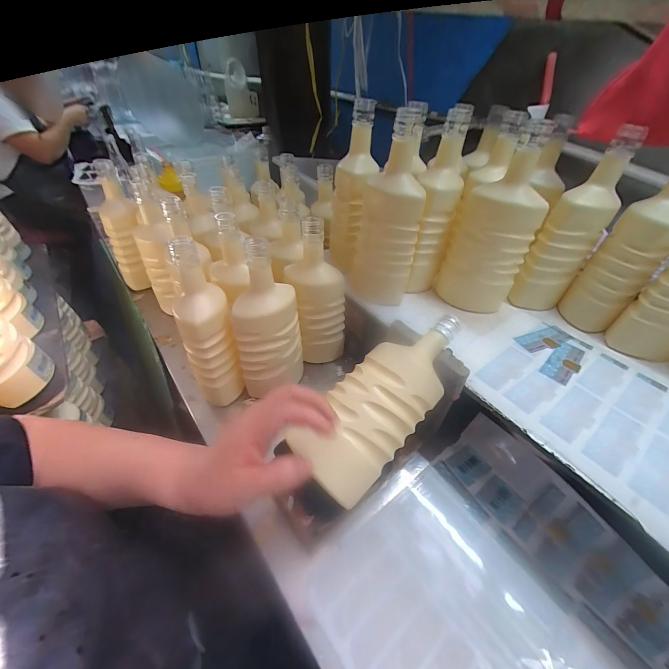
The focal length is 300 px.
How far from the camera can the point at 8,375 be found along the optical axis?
1.355ft

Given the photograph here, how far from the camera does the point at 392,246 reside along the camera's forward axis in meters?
0.419

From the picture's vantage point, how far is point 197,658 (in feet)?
0.635

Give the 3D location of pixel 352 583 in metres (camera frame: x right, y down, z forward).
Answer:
(0.020, 0.273, 0.326)

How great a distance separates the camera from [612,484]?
11.41 inches

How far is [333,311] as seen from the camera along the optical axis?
18.78 inches

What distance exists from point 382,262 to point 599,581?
0.450 metres

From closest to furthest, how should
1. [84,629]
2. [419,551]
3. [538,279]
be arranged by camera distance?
1. [84,629]
2. [419,551]
3. [538,279]

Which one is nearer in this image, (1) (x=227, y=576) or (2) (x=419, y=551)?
(1) (x=227, y=576)

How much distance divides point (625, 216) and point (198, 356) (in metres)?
0.613

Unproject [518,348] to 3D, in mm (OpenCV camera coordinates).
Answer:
(263, 19, 426)

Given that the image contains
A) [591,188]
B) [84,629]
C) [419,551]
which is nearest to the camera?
[84,629]

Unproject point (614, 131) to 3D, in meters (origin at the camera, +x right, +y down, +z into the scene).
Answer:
(0.348, -0.252, 0.369)

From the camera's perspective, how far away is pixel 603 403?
358mm

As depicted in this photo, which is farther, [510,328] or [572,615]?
[510,328]

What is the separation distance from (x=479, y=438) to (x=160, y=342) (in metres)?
0.570

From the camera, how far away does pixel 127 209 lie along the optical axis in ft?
1.842

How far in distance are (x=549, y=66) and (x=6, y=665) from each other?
110.3 centimetres

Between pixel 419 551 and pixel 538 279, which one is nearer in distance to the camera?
pixel 419 551

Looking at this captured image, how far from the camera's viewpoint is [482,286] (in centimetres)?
45.7

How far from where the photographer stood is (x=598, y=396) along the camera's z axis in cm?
36.6

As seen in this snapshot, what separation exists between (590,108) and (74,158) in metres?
1.626

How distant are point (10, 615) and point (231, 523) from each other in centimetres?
17.8
